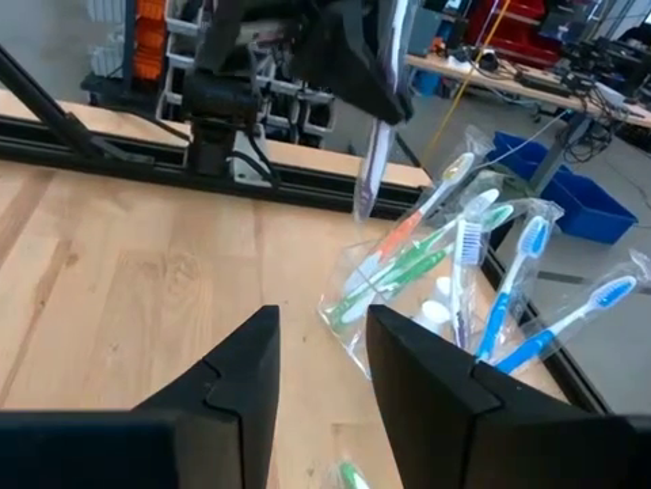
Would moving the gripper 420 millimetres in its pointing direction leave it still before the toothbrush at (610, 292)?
no
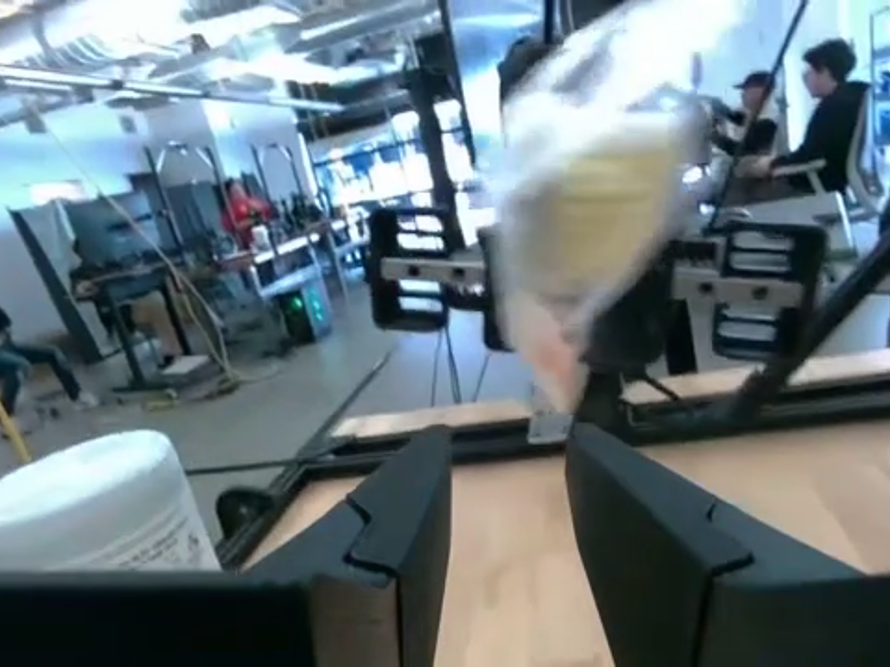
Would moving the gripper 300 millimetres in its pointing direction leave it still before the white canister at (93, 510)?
no
